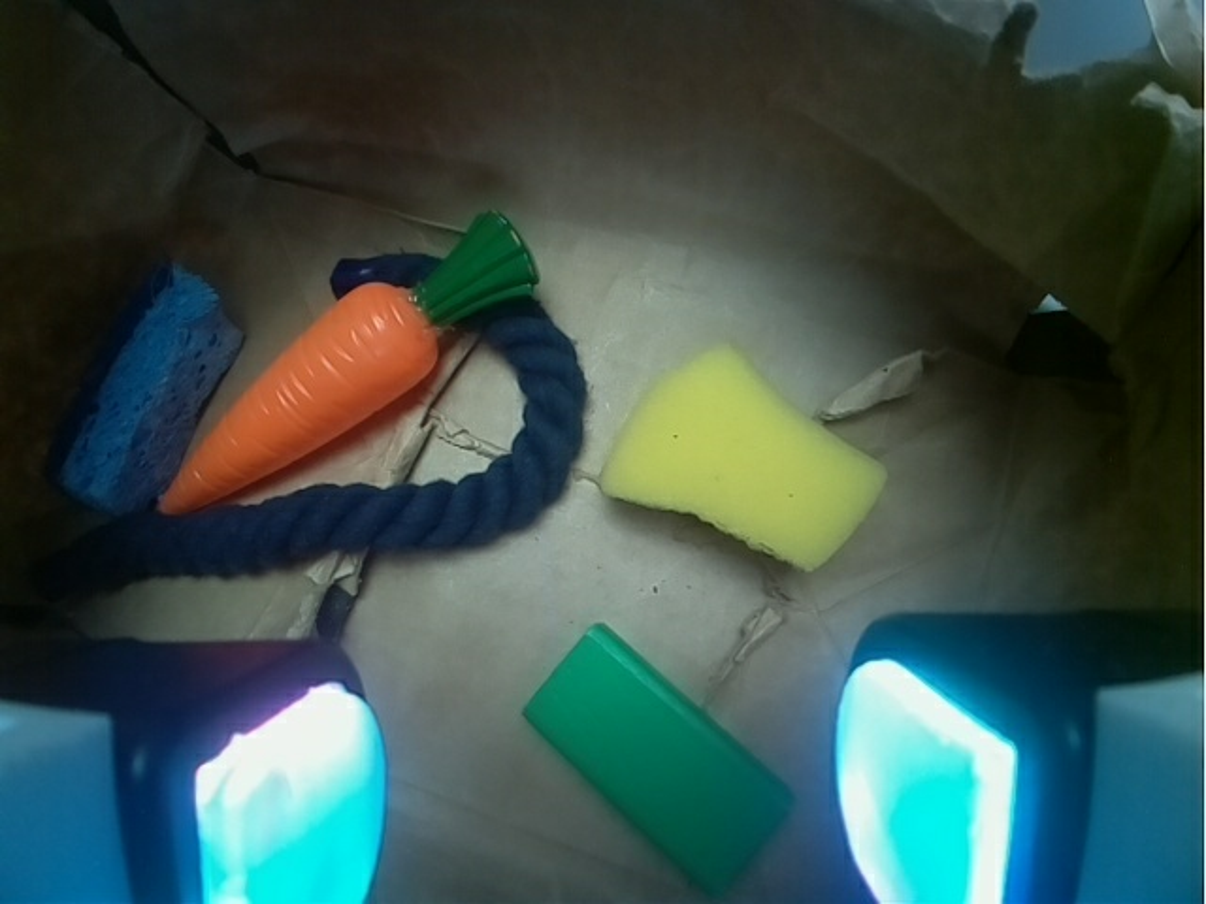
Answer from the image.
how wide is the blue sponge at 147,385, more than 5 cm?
no
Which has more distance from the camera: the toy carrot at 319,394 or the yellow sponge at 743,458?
the toy carrot
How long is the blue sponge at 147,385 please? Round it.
roughly 7 cm
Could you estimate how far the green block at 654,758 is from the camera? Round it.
roughly 14 cm
